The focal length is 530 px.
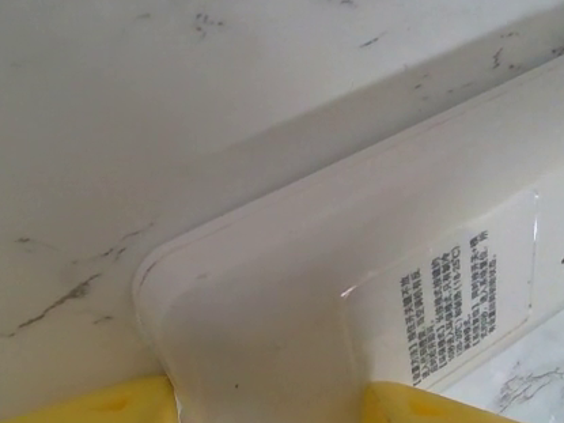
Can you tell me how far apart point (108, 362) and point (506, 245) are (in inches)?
2.74

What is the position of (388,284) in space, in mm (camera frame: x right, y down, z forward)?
(16, 11, 81)

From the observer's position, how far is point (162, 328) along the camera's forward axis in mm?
71

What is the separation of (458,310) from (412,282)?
0.015 metres

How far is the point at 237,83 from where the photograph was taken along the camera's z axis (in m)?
0.077

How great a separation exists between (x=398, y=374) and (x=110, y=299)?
0.050 meters

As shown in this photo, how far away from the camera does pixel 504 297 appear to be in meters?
0.099

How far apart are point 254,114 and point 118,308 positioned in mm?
35

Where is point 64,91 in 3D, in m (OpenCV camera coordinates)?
(-0.027, -0.015, 0.065)

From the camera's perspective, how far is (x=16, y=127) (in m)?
0.064

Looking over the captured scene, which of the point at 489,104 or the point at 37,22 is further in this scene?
the point at 489,104

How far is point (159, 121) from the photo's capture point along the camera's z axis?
2.86 inches

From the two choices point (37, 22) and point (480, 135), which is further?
point (480, 135)

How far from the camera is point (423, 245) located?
0.083 metres

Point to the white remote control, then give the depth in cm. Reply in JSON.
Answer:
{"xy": [375, 269], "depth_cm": 7.9}

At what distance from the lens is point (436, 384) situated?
9.9 centimetres

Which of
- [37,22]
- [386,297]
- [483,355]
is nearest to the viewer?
[37,22]

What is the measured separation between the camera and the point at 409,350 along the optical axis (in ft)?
0.295
